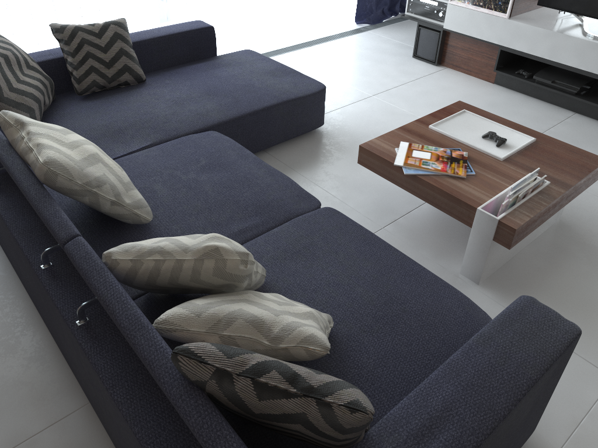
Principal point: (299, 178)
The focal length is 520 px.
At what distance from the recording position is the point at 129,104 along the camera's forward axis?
2.70 metres

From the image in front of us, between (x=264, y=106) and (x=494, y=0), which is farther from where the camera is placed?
(x=494, y=0)

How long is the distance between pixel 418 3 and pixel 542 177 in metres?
2.52

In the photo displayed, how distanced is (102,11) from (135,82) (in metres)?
0.89

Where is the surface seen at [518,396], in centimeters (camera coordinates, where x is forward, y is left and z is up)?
(115, -49, -49)

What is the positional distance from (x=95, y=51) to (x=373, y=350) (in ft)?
7.24

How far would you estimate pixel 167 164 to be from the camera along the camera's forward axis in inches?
88.8

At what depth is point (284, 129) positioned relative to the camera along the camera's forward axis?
2.98 m

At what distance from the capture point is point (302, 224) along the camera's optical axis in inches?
77.0

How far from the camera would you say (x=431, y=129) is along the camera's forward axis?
2548mm

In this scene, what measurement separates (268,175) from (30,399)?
3.87 ft

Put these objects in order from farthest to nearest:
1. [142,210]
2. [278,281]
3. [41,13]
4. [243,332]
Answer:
1. [41,13]
2. [142,210]
3. [278,281]
4. [243,332]

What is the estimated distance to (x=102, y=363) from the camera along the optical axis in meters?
1.26

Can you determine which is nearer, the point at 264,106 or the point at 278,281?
the point at 278,281

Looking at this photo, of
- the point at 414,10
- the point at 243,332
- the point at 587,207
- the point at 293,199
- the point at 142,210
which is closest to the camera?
the point at 243,332

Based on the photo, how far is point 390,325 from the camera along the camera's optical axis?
1.53 metres

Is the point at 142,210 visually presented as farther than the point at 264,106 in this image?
No

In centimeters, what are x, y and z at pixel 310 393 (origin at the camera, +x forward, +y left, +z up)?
(96, -2, -40)

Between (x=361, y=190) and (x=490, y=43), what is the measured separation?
1855 millimetres

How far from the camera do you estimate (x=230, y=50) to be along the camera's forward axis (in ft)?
13.9

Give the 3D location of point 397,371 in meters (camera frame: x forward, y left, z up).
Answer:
(1.41, -0.27, -0.53)

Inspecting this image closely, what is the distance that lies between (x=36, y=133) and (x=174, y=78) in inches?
55.3

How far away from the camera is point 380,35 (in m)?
4.83
